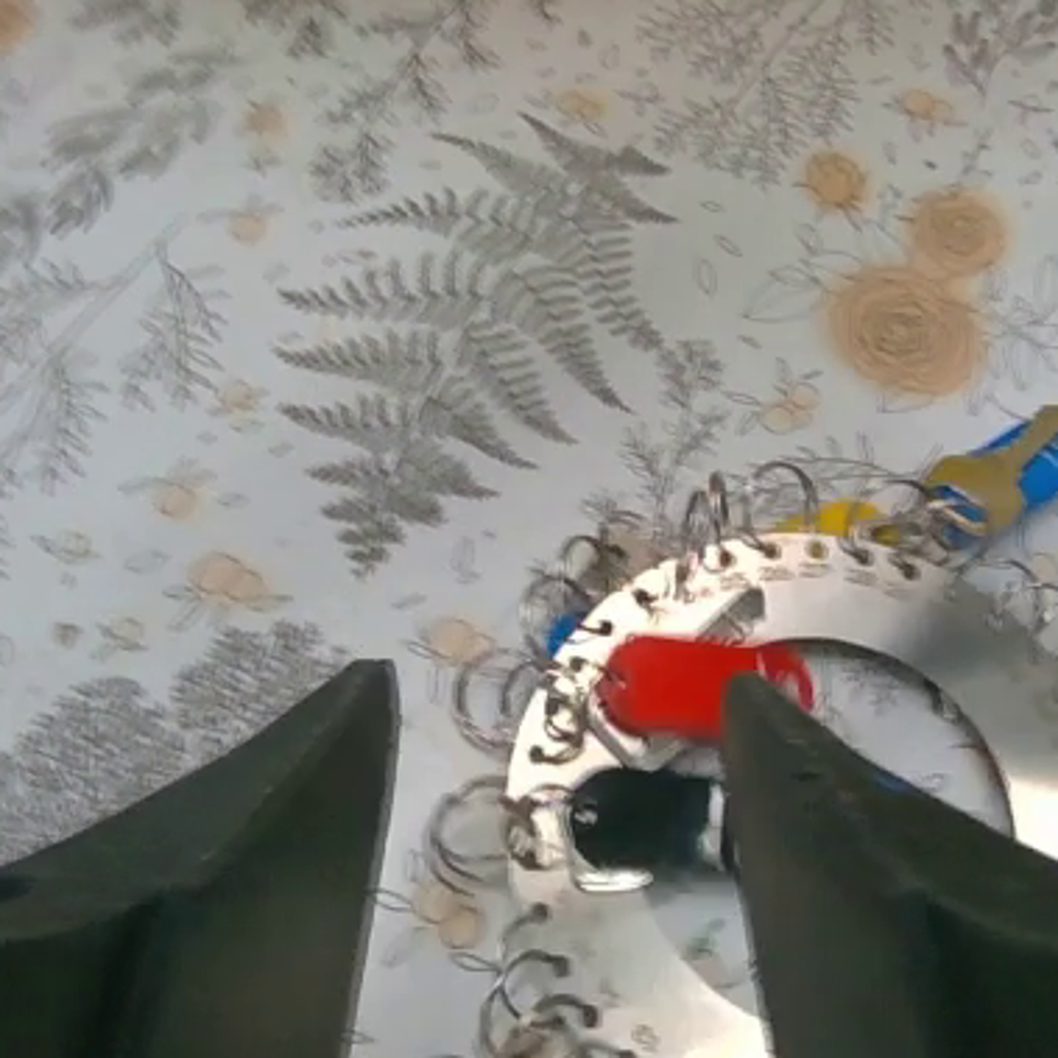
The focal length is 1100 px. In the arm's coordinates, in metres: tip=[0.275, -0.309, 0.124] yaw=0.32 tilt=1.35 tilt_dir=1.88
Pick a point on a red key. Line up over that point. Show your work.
Red key: at (662, 685)
Going straight down, the gripper lands at: (536, 851)
Error right in the image ≈ 0.029 m
Error up in the image ≈ 0.036 m
Image right, in the arm's axes = (cos(yaw), sin(yaw)) = (cos(0.32), sin(0.32)) = (0.949, 0.315)
Image up, in the arm's axes = (-sin(yaw), cos(yaw)) = (-0.315, 0.949)
Move = error right · image right + error up · image up = 0.029 · (0.949, 0.315) + 0.036 · (-0.315, 0.949) = (0.016, 0.043) m
New position = tip + move = (0.275, -0.309) + (0.016, 0.043) = (0.291, -0.266) m
Length of the move = √(0.016² + 0.043²) = 0.046 m
Lined up before moving (within 0.02 m)? 0.046 ≥ 0.02, so no
